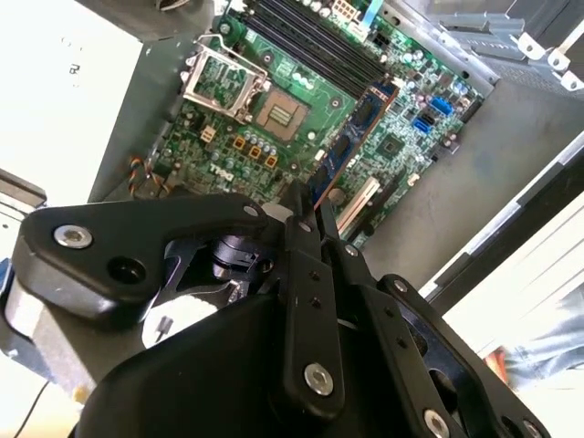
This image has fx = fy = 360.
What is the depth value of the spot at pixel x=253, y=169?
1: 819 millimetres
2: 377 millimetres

2

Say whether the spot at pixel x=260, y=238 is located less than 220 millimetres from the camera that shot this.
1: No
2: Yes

2

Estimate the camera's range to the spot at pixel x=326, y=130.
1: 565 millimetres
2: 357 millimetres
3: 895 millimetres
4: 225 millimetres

2

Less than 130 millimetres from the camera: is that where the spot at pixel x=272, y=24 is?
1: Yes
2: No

2

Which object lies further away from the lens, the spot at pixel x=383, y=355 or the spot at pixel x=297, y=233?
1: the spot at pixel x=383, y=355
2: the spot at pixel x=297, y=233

2

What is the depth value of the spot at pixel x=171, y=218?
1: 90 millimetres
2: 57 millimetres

1

